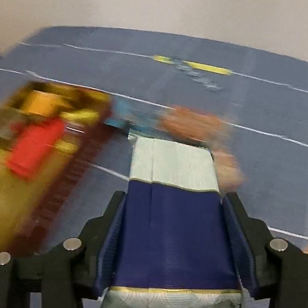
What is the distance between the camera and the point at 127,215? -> ~101 millimetres
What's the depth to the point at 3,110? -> ~322 millimetres
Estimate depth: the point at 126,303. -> ~73 millimetres
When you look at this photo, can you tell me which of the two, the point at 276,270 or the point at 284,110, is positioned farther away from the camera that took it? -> the point at 284,110
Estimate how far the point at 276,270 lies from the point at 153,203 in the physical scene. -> ~59 millimetres
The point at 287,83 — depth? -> ~355 millimetres
